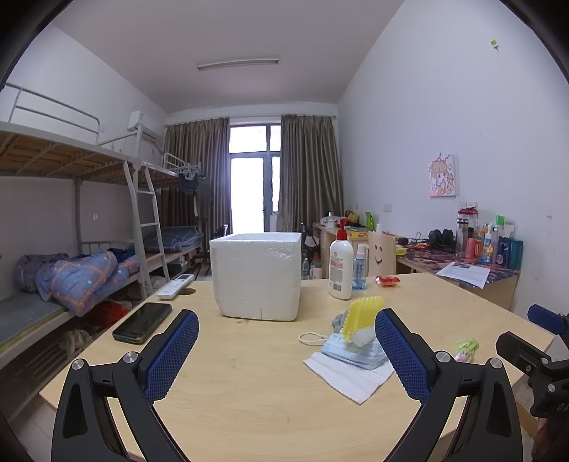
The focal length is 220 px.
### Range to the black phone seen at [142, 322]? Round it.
The range from the camera to the black phone seen at [142, 322] is 35 cm.

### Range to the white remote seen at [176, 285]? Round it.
The range from the camera to the white remote seen at [176, 285] is 56 cm.

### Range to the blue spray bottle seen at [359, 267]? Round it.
The range from the camera to the blue spray bottle seen at [359, 267] is 58 cm.

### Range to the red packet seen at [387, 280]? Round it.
The range from the camera to the red packet seen at [387, 280] is 59 cm.

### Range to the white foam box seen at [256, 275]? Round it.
The range from the camera to the white foam box seen at [256, 275] is 41 cm.

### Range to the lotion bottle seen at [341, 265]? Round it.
The range from the camera to the lotion bottle seen at [341, 265] is 51 cm.

